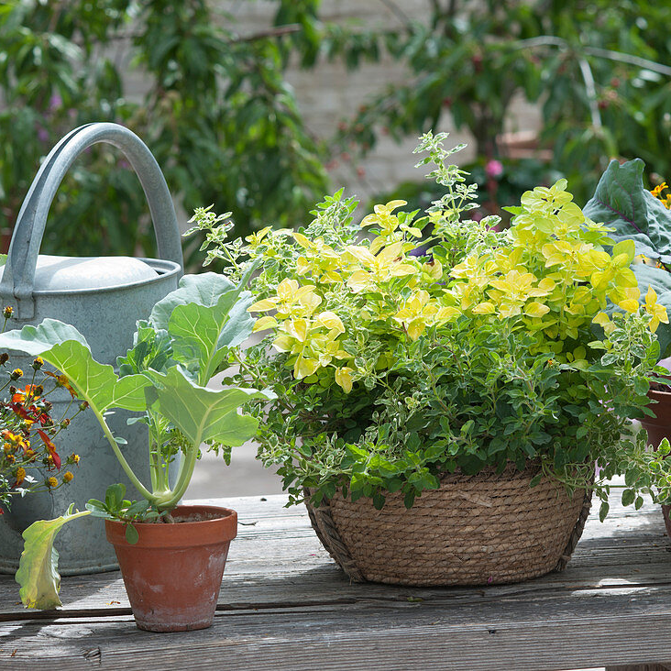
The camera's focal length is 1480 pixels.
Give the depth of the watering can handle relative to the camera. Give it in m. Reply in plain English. Close to 1.39 m.
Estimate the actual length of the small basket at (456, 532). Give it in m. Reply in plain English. Looks like 0.25 m.
